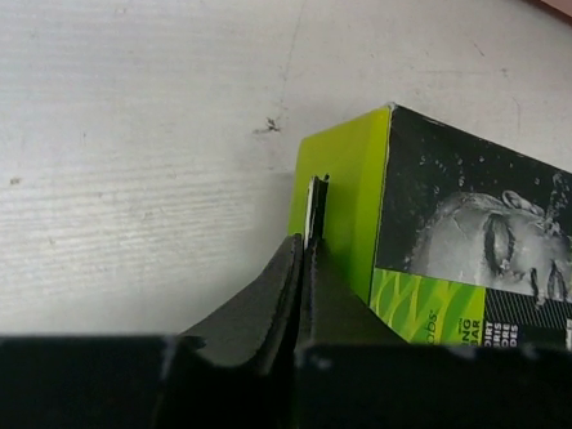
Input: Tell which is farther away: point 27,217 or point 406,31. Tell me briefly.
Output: It would be point 406,31.
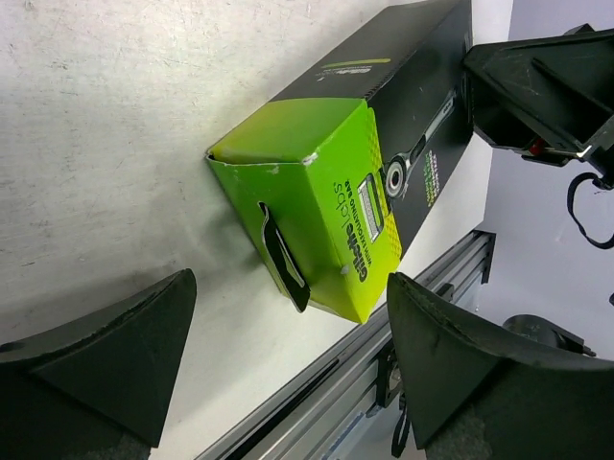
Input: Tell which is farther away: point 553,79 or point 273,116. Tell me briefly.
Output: It would be point 553,79.
